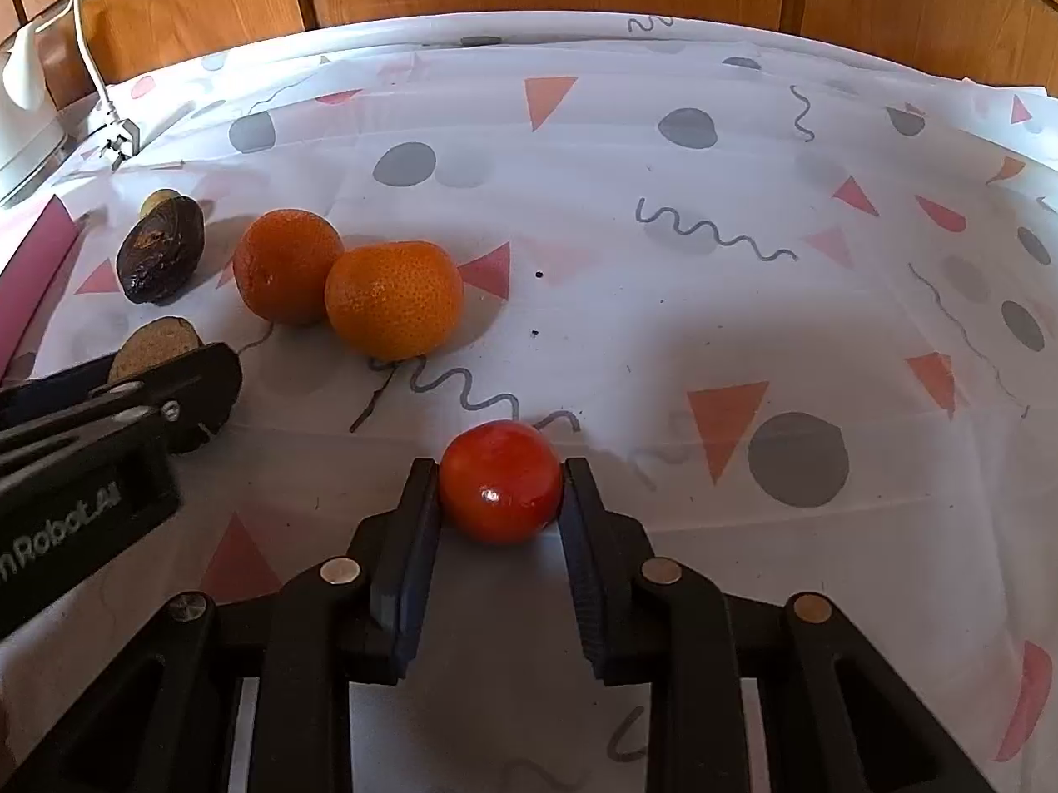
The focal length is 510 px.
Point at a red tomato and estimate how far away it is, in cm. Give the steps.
Location: (498, 471)
Opposite edges: (439, 482), (562, 482)
Apparent size = 562 - 439 = 123 px
True size ≈ 2.7 cm
Distance = focal length · true size / apparent size = 510 · 2.7 / 123 = 11.2 cm
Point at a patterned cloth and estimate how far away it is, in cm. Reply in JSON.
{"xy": [826, 317], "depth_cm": 15.4}
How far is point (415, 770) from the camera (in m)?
0.08
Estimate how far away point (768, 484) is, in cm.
11.8
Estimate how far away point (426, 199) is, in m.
0.21
